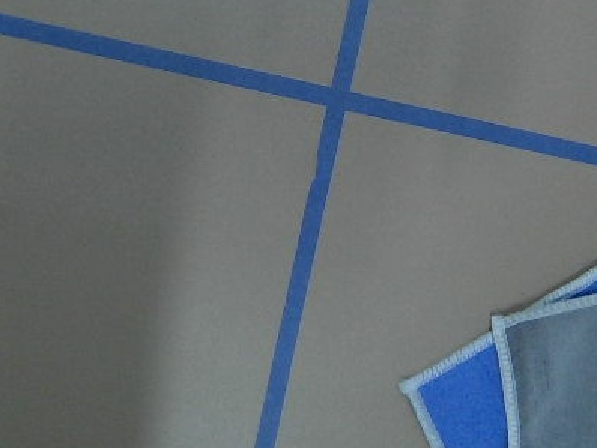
Input: Find the depth of the point at [226, 151]. Measure in inches. A rough figure will do. Answer in JSON.
Output: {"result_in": 14}
Input: Find the depth of the point at [417, 325]. Measure in inches. A rough figure will do. Answer in JSON.
Output: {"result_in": 14}
Input: Find the depth of the point at [250, 36]. Measure in inches. A rough figure will do. Answer in JSON.
Output: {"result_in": 14}
Input: Find the depth of the point at [483, 256]. Measure in inches. A rough figure will do. Answer in JSON.
Output: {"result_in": 14}
Input: Find the depth of the point at [525, 133]. Measure in inches. A rough figure will do. Answer in JSON.
Output: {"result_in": 14}
Input: Find the depth of the point at [6, 128]. Measure in inches. A rough figure will do. Answer in JSON.
Output: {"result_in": 14}
